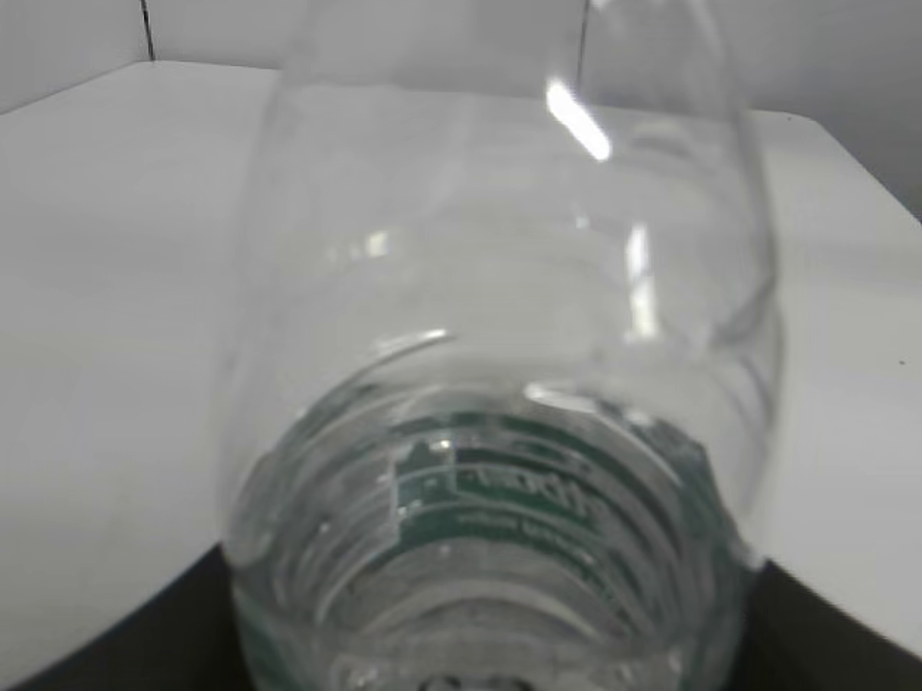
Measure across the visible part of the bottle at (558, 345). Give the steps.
Real span: about 23.2 cm
Opposite edges: (226, 345), (778, 345)
Span in the image = 778 - 226 = 552 px
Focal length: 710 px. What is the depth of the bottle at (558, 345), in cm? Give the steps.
Depth = focal length * real span / span in the image = 710 * 23.2 / 552 = 29.8 cm
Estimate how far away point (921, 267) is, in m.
0.38
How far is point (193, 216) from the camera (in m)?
0.39
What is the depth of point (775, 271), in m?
0.37
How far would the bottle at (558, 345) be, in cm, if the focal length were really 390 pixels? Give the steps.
Depth = focal length * real span / span in the image = 390 * 23.2 / 552 = 16.4 cm
